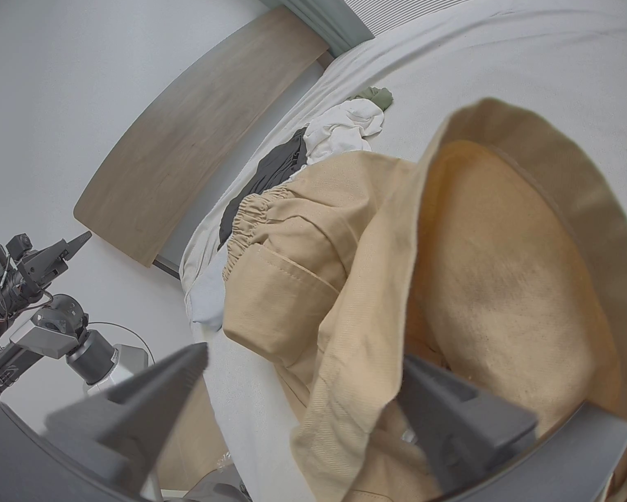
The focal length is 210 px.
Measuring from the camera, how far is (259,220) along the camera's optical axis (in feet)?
0.51

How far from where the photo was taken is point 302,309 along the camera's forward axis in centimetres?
12.4

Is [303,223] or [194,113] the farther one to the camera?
[194,113]

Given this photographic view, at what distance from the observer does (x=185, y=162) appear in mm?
706

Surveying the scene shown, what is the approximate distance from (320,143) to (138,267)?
0.92m

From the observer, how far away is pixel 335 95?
1.881ft

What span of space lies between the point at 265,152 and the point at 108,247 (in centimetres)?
78.3

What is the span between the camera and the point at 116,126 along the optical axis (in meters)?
0.56

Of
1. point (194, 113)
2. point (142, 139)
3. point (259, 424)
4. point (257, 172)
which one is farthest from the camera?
point (194, 113)

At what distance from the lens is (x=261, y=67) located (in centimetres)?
77.4

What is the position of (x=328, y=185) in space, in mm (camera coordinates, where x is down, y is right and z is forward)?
(-51, 13, 163)

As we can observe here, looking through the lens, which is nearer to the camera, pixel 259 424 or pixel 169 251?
pixel 259 424

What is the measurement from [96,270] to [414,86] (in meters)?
1.24

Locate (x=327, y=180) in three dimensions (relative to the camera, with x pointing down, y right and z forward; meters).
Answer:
(-0.056, 0.012, 0.166)

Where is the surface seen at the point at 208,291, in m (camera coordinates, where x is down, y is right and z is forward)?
(0.078, -0.194, 0.364)

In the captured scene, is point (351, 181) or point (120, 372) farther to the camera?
point (120, 372)

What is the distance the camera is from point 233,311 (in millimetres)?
123

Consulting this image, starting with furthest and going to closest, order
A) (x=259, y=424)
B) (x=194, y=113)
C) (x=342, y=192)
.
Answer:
(x=194, y=113)
(x=259, y=424)
(x=342, y=192)

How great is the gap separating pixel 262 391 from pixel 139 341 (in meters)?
1.02

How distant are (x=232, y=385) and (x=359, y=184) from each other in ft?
0.93

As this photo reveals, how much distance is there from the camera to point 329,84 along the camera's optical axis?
698 millimetres

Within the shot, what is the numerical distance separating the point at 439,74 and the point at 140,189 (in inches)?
37.95

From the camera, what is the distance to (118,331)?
73.4 cm
